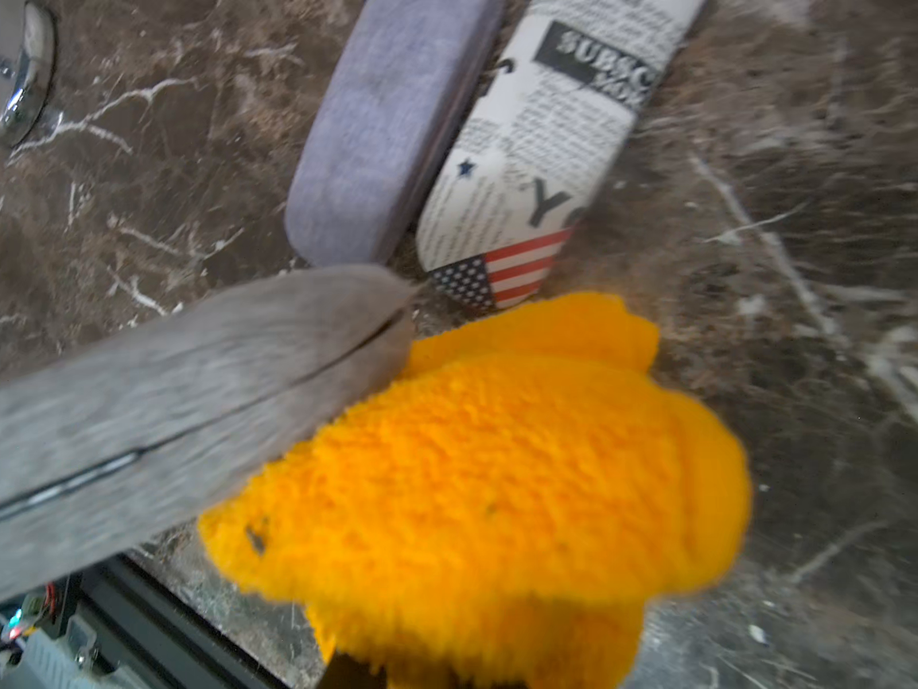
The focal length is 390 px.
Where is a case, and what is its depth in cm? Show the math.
Pixel: (110, 417)
Edge pixels: (96, 343), (167, 529)
Size in the image = √((167 − 96)² + (529 − 343)²) = 199 px
Physical size ≈ 3.1 cm
Distance from the camera = focal length × physical size / size in the image = 390 × 3.1 / 199 = 6.1 cm
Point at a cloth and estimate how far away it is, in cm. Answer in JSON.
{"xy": [500, 465], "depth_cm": 5.1}
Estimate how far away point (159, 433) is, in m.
0.060
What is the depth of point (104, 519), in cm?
6.2
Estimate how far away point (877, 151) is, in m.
0.137
